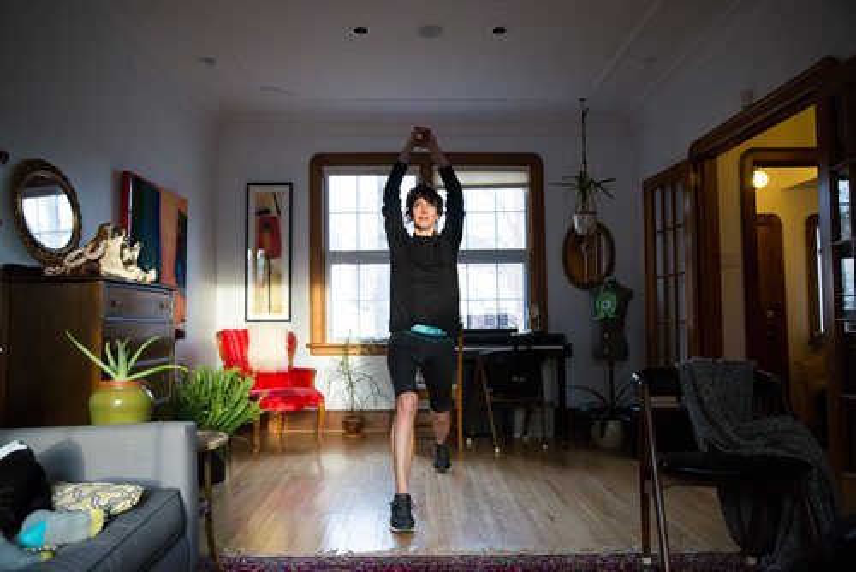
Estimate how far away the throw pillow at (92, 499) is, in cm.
169.3
